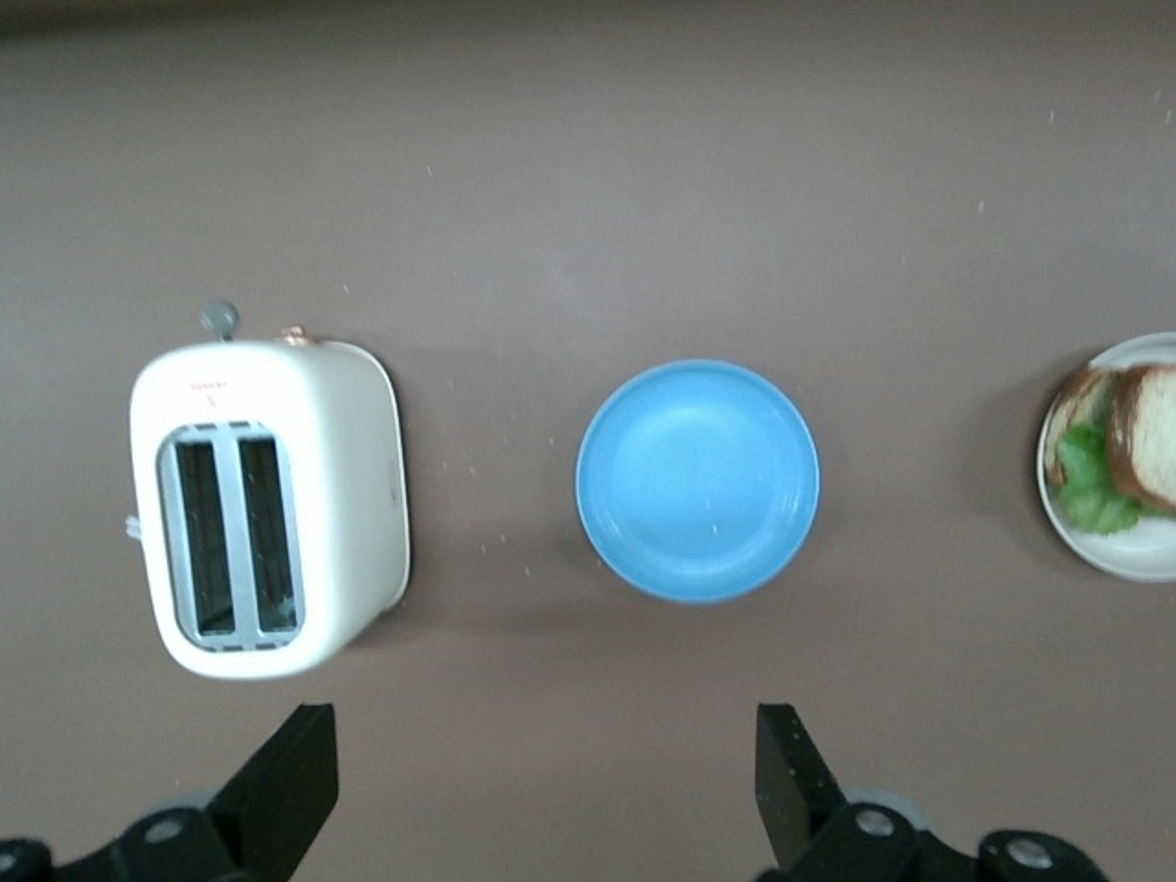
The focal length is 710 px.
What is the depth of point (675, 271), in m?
0.590
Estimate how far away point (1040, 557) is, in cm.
60.4
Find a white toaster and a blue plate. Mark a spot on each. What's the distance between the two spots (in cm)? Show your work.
White toaster: at (267, 454), depth ≈ 48.0 cm
Blue plate: at (695, 469), depth ≈ 59.9 cm
Difference in the image plane ≈ 30.7 cm
Depth difference = 59.9 − 48.0 = 11.9 cm
Total distance = √(difference in the image plane² + depth difference²) = √(30.7² + 11.9²) = 32.9 cm
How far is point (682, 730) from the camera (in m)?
0.629
